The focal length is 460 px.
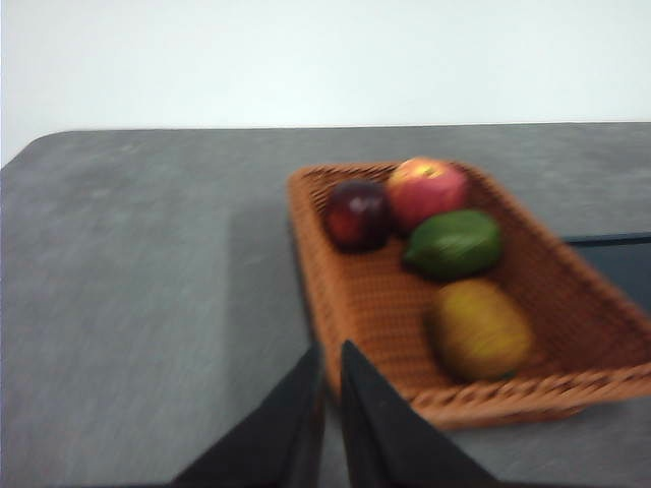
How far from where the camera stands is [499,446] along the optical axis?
268mm

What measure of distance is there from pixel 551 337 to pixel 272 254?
23.7 centimetres

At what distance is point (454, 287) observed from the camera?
1.004 feet

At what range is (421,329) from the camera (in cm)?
33.3

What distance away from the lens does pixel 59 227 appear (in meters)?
0.448

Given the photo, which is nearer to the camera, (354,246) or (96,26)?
(354,246)

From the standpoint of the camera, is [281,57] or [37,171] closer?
[37,171]

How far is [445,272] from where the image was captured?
366mm

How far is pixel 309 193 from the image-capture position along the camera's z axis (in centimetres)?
43.4

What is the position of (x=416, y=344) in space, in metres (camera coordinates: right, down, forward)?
(0.058, 0.069, 0.321)

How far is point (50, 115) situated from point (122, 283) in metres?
0.408

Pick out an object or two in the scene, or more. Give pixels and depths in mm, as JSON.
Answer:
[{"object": "basket", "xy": [346, 295], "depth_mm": 363}, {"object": "orange-brown fruit", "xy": [480, 329], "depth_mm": 274}]

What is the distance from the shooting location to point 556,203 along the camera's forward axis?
542 millimetres

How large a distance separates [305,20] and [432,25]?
18.5 cm

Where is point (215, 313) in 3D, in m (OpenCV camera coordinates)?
(-0.090, 0.053, 0.354)

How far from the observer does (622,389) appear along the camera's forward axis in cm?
23.2

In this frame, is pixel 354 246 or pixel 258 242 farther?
pixel 258 242

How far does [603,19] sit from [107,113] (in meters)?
0.753
